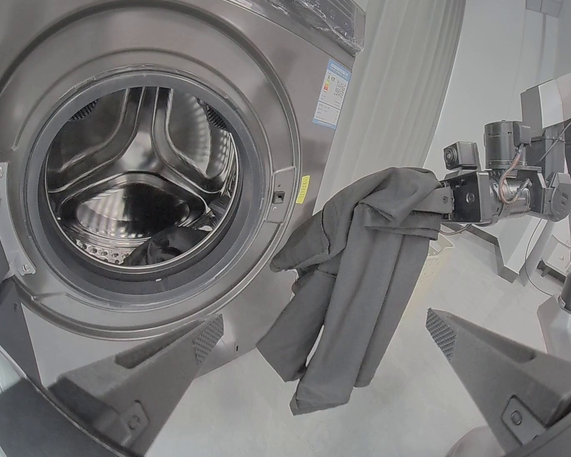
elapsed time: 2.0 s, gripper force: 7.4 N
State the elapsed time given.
The elapsed time is 2.0 s.
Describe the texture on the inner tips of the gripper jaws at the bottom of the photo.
Small raised ridges
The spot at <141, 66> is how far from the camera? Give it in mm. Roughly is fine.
161 mm
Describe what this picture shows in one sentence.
A robot arm holds up a dark grey piece of clothing beside an open front-loading machine with a metal drum, seen between two gripper jaws.
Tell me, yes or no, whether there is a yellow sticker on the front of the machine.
Yes, there is a yellow sticker on it.
